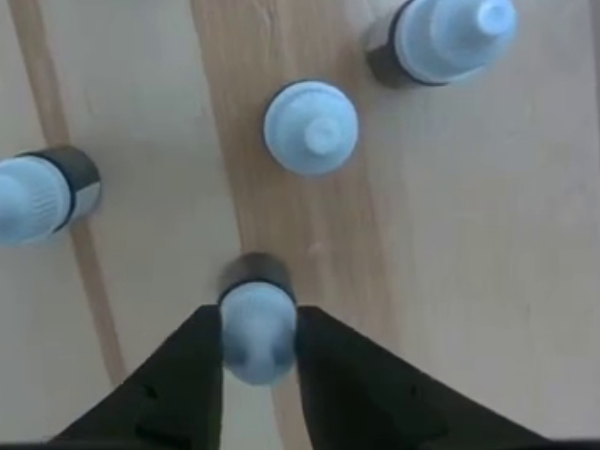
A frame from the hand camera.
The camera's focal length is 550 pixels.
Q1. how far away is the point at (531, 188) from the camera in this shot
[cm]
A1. 14.6

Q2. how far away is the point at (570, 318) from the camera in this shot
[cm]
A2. 15.4

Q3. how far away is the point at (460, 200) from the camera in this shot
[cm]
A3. 14.5

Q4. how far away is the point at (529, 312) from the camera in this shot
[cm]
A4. 15.3

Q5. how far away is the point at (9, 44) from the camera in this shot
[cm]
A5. 12.6

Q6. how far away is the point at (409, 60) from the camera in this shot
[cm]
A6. 10.6

